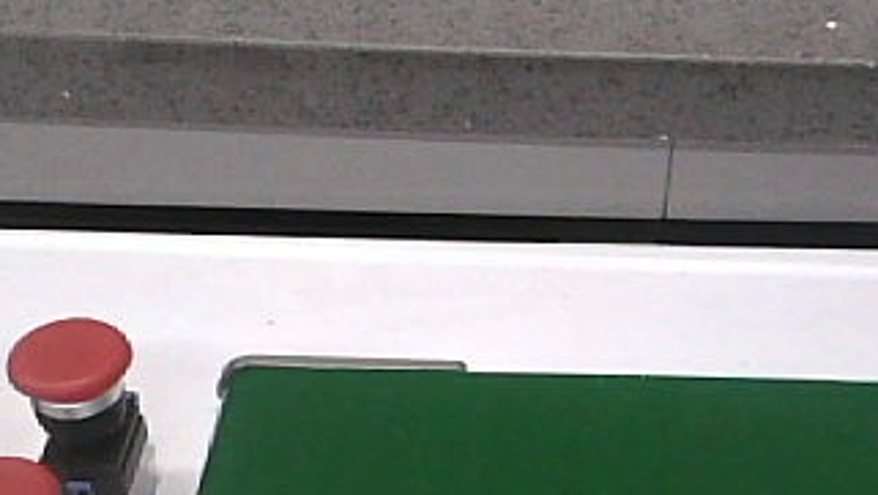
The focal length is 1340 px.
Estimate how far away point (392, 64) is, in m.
0.55
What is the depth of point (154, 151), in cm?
58.6
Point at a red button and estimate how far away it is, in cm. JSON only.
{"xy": [72, 359], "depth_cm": 43.3}
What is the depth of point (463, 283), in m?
0.59
